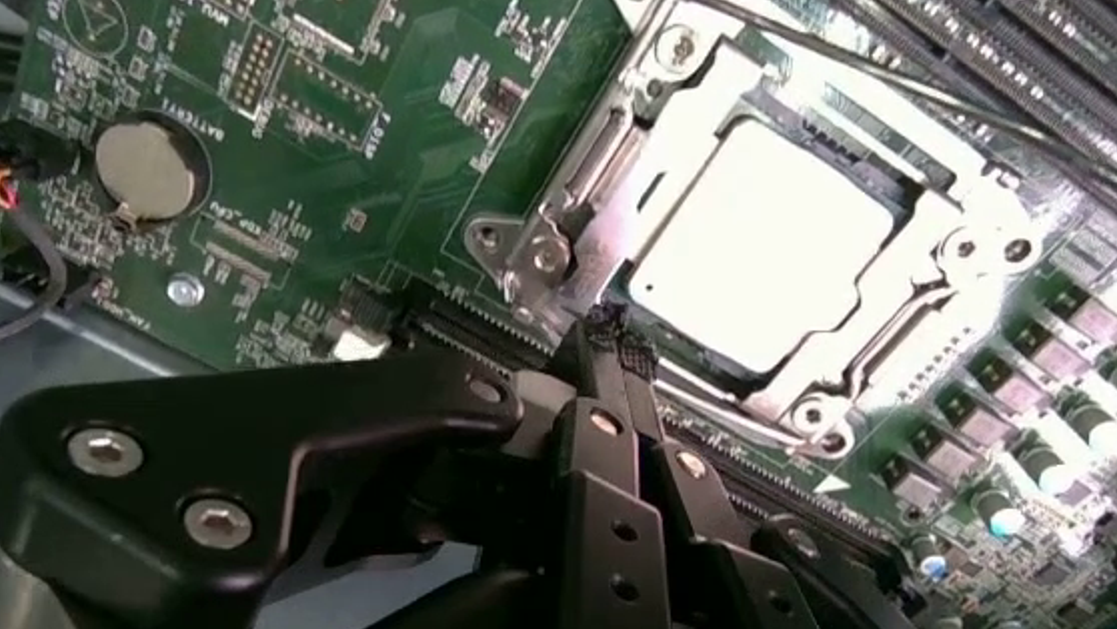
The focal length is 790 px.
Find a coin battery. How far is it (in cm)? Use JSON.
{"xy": [149, 165], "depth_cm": 15.8}
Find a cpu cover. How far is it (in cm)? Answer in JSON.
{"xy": [955, 239], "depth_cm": 15.5}
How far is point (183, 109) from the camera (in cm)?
15.8
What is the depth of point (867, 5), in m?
0.14
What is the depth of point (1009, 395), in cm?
17.1
